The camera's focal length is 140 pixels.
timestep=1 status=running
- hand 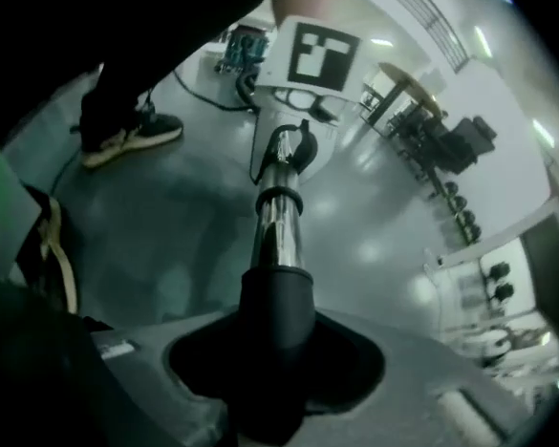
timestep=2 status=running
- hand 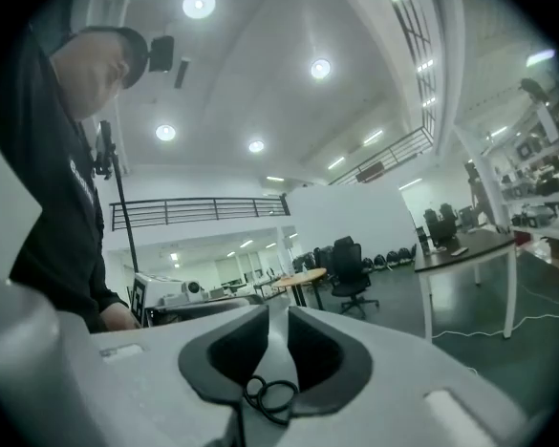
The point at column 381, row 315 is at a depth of 127 centimetres.
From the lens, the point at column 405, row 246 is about 267 centimetres away.
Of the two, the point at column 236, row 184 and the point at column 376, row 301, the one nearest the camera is the point at column 376, row 301.
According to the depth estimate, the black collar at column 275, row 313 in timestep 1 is 8 centimetres from the camera.
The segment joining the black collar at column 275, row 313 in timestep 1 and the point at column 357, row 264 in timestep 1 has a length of 32 centimetres.
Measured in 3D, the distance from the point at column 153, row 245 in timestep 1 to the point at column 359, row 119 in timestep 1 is 189 centimetres.
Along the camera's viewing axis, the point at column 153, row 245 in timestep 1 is 20 centimetres out.
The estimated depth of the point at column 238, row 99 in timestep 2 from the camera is 175 centimetres.
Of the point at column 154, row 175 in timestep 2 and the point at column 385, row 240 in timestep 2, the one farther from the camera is the point at column 385, row 240 in timestep 2.
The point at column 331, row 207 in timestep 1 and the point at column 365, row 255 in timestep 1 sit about 16 centimetres from each other.
